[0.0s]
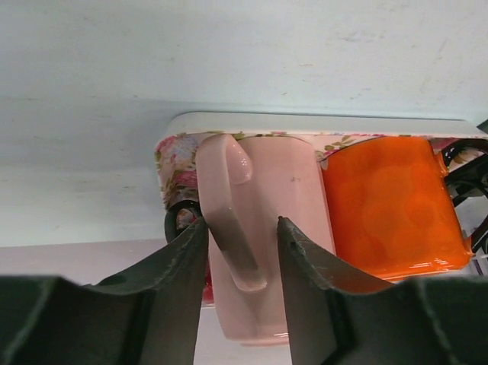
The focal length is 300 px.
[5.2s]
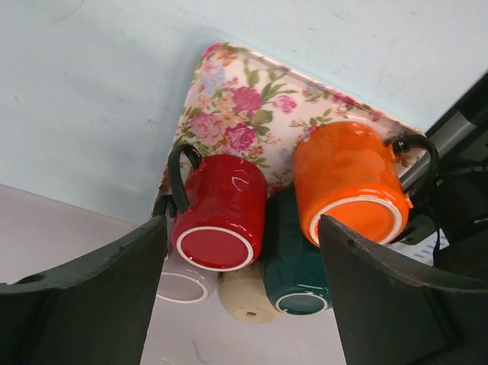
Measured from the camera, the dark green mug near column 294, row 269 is 263 mm away.
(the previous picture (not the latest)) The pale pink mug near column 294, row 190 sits 168 mm from the camera.
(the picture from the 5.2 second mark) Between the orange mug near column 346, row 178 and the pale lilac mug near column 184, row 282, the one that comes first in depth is the orange mug.
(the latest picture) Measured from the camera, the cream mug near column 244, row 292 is 330 mm away.
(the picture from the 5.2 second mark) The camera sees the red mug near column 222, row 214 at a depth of 251 mm.
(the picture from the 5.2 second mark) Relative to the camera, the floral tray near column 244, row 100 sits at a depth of 260 mm.
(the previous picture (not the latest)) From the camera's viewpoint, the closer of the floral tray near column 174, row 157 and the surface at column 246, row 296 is the surface at column 246, row 296.
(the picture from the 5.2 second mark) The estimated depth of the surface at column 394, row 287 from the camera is 72 mm.
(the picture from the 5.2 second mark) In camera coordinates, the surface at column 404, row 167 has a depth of 282 mm.
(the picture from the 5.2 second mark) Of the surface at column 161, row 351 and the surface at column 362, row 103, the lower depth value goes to the surface at column 362, row 103.
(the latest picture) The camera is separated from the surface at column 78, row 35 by 236 mm.
